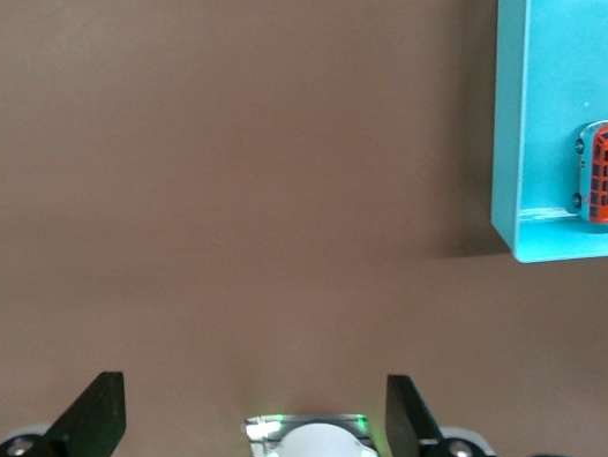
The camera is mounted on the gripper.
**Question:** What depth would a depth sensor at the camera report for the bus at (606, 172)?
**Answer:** 21.2 in

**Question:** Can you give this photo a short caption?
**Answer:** Gripper over a brown surface near a blue tray

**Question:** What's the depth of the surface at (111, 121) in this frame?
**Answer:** 22.9 in

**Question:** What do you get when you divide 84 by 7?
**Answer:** Dividing 84 by 7 gives 12.

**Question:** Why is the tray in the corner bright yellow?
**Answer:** It's actually light blue, not yellow.

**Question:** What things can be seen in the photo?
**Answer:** Blue tray, small red toy vehicle, black gripper fingers, shiny white-topped object, brown surface

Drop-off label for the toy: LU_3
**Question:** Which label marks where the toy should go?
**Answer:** LU_3

